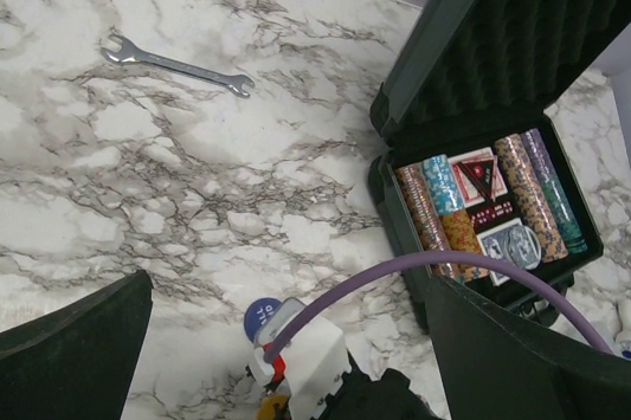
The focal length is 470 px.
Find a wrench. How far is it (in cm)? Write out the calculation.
Position in the image: (178, 66)
Edges: (118, 49), (248, 90)
Apparent size = √((248 - 118)² + (90 - 49)²) = 136 px
Physical size ≈ 13.2 cm
Depth = focal length · physical size / apparent size = 470 · 13.2 / 136 = 45.6 cm
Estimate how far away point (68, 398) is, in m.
0.099
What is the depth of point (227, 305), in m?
0.433
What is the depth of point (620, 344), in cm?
66.4
